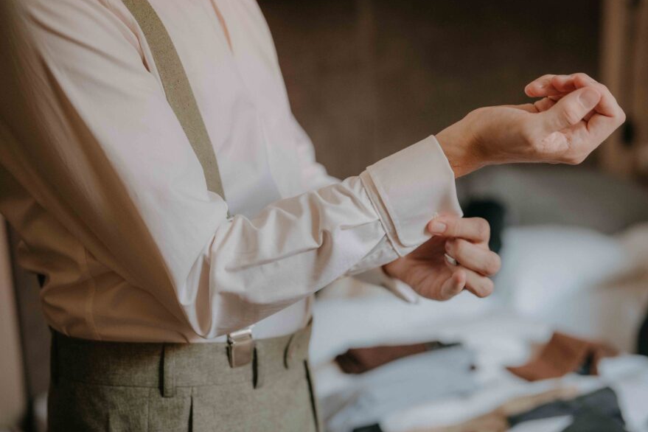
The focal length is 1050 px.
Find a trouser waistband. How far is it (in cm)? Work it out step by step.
Location: (174, 362)
Opposite edges: (54, 364), (305, 360)
Size in the image = √((305 - 54)² + (364 - 360)²) = 251 px
Real size ≈ 27.0 cm
Distance = focal length × real size / size in the image = 1050 × 27.0 / 251 = 112.9 cm
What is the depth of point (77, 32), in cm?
101.6
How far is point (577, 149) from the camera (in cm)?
104.9
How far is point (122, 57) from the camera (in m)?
1.029
